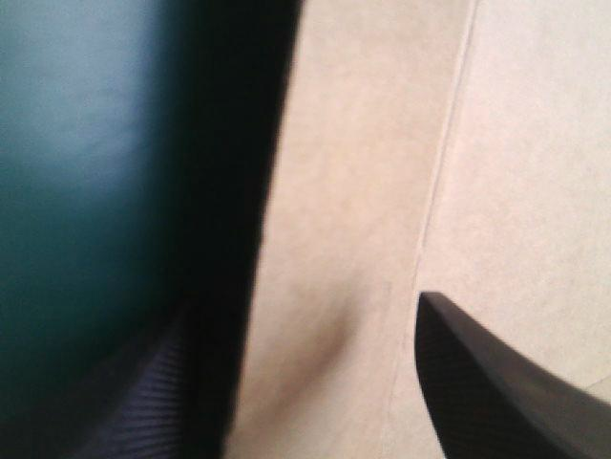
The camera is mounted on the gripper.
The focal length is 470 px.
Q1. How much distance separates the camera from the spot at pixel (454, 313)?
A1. Approximately 103 mm

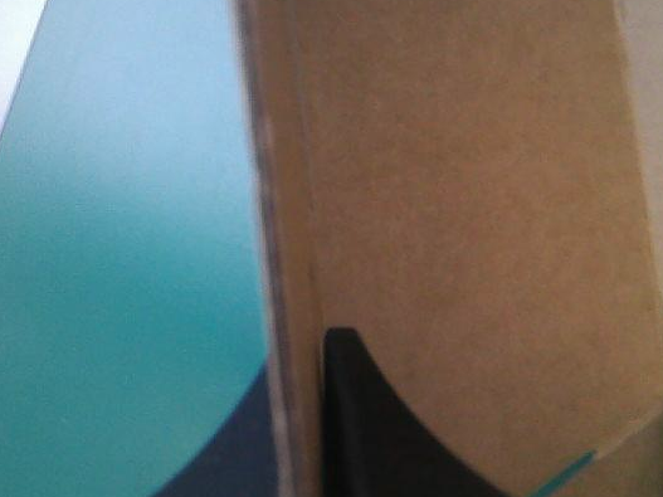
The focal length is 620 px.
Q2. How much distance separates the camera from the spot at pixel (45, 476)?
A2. Approximately 470 mm

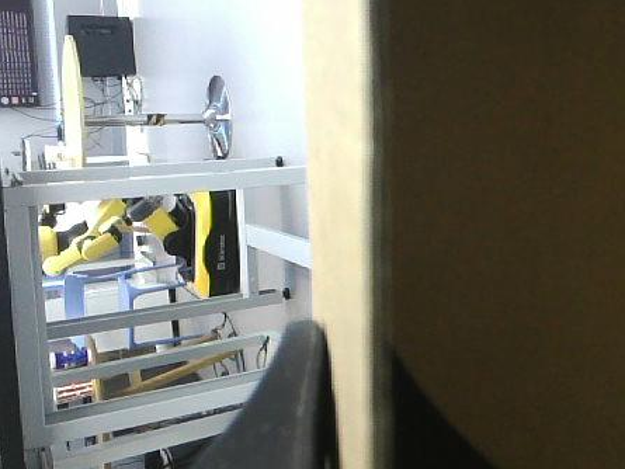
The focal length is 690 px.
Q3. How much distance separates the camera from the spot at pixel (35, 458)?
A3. Approximately 1201 mm

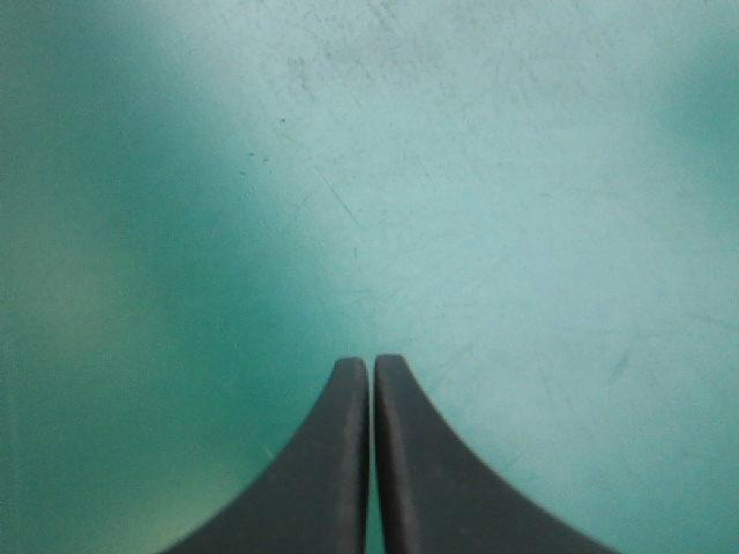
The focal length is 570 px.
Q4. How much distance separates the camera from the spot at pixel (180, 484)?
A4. Approximately 305 mm

